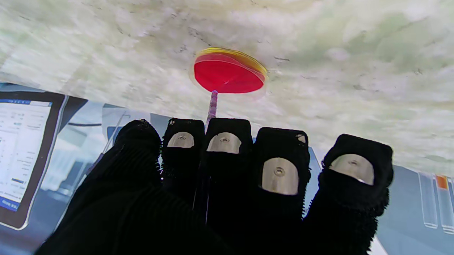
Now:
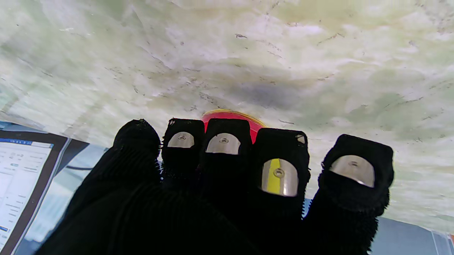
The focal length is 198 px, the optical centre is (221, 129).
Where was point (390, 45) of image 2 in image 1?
out of view
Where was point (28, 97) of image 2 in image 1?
[13, 49]
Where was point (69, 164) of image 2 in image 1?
[70, 121]
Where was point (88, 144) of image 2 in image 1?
[86, 101]
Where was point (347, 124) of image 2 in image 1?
[345, 57]
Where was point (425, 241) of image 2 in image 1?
[413, 182]
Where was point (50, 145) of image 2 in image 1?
[49, 104]
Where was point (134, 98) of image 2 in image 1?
[120, 40]
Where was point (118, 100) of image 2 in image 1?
[104, 44]
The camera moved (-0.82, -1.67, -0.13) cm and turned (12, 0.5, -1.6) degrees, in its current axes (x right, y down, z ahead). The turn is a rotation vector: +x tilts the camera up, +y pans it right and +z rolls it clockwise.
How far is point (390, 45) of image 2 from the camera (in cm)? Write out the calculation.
Same point in image 1: out of view, so can't triangulate
Depth ≈ 10.3 cm
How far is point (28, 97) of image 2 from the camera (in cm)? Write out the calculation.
Same point in image 1: (13, 49)
Lens distortion: too large to triangulate
Depth ≈ 32.8 cm
